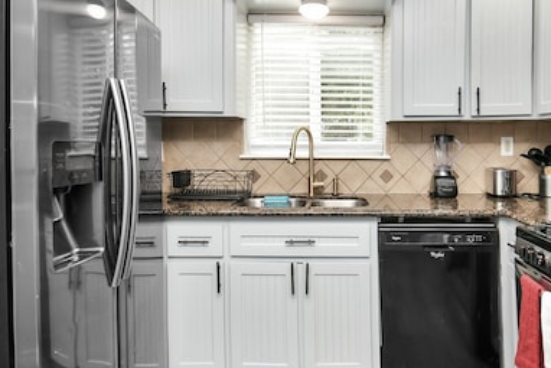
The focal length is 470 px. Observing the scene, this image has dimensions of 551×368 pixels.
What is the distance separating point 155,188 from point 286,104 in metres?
1.23

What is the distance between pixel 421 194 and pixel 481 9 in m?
1.20

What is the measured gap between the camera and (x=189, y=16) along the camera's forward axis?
275 cm

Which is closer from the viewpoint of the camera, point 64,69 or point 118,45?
point 64,69

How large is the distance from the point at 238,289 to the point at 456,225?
45.0 inches

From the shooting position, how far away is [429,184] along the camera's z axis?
2.98 metres

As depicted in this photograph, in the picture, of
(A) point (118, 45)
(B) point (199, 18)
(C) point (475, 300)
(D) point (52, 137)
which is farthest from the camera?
(B) point (199, 18)

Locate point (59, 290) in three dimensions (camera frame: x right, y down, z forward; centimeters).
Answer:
(-61, 30, 148)

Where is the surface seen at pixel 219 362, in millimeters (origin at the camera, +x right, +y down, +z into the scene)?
(-265, 899, 2498)

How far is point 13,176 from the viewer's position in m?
1.38

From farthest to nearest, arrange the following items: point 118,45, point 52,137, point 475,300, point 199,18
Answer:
point 199,18 > point 475,300 > point 118,45 > point 52,137

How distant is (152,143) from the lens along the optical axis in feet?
7.11

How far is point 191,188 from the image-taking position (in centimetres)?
308

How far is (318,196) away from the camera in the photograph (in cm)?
297

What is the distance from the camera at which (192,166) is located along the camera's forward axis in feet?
10.3

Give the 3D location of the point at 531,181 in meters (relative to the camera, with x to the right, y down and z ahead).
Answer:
(1.69, -0.02, 2.90)

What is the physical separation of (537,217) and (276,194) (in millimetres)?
1597

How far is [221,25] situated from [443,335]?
6.82 ft

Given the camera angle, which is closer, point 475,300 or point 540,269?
point 540,269

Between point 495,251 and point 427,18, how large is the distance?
54.8 inches

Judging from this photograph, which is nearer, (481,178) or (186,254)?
(186,254)

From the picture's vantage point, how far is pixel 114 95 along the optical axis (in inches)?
63.5

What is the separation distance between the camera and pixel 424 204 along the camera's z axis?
8.36 ft
